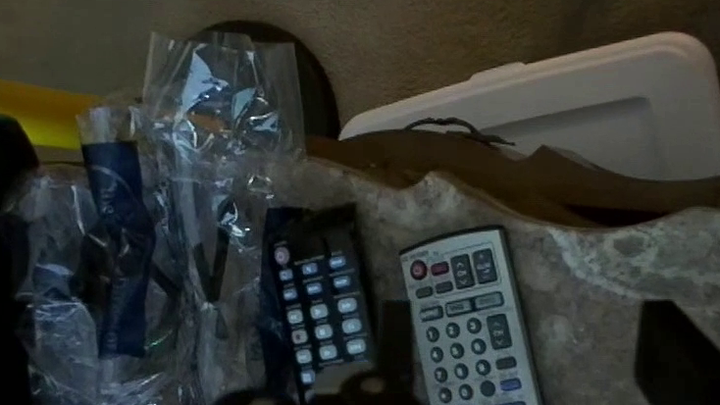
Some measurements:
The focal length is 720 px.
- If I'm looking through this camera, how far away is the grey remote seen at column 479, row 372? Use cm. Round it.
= 31
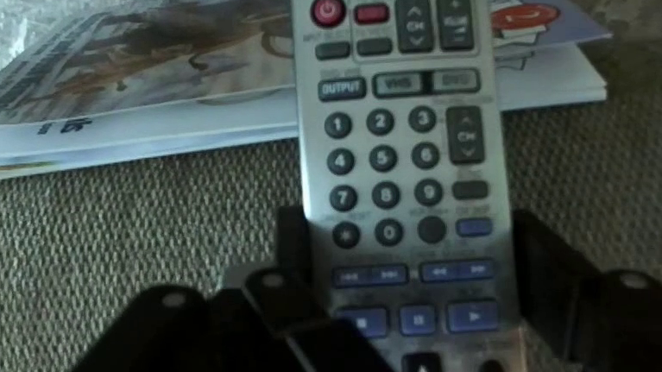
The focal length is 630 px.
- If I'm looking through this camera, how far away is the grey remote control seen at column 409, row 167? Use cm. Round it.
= 15
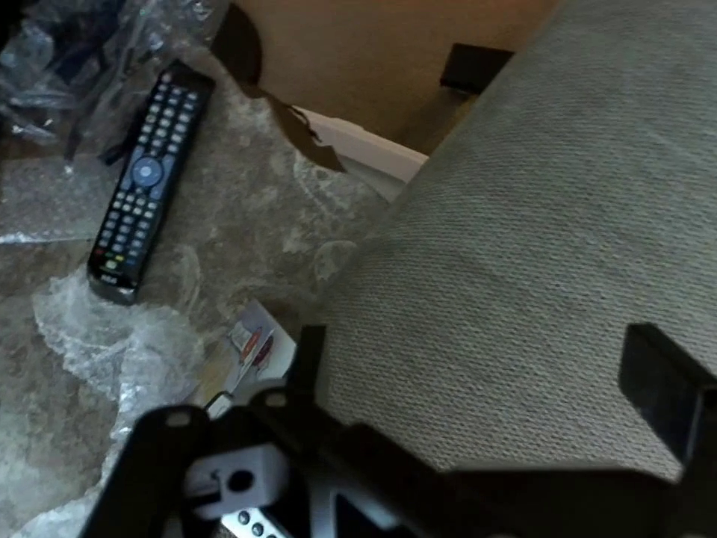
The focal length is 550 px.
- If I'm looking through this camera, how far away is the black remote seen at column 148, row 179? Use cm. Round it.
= 47
